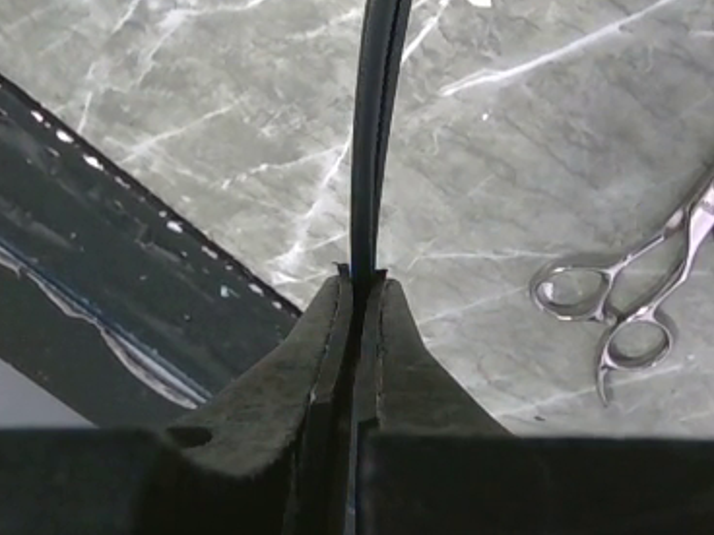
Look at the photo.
Distance of pixel [193, 64] from the lens?
0.254 metres

The thin black pointed hair clip near [381, 68] is how far from the camera?
0.124 metres

From where the camera stands, is pixel [454, 406] or pixel [509, 235] closer?
pixel [454, 406]

Pixel [505, 130] is how far from the camera?
0.242 metres

